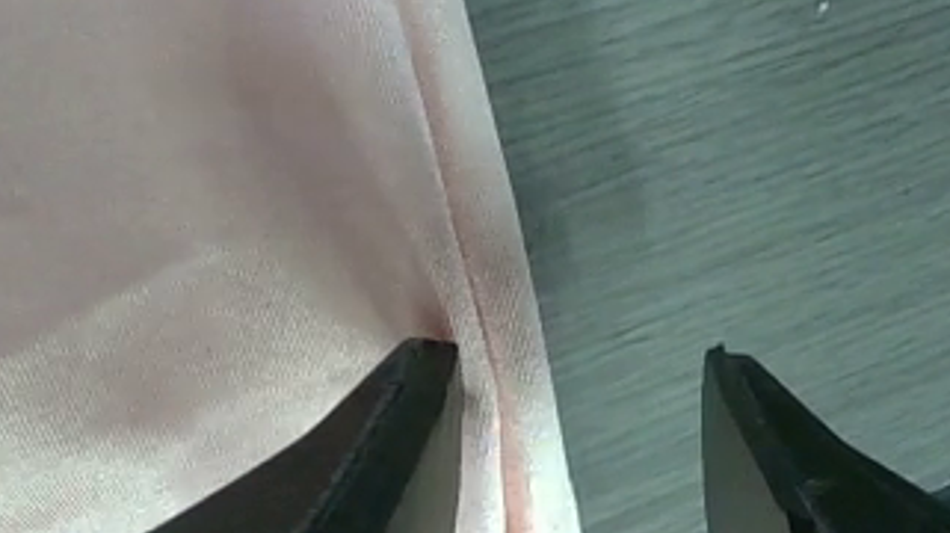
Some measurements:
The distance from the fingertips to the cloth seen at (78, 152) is 7 centimeters.
